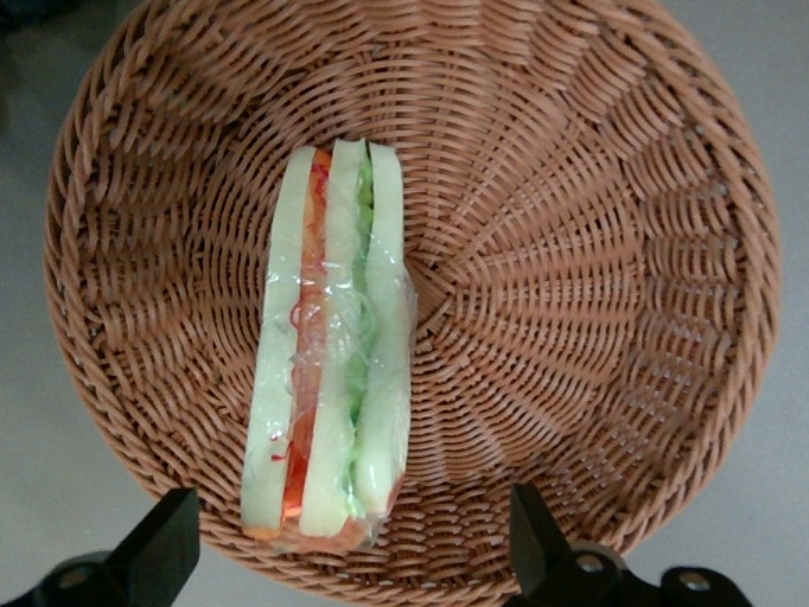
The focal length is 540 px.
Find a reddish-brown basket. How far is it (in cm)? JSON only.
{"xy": [609, 217], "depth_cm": 23.9}
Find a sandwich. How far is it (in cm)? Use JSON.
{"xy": [330, 350], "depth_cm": 17.5}
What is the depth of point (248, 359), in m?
0.271
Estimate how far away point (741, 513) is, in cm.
29.3
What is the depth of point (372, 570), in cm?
25.9
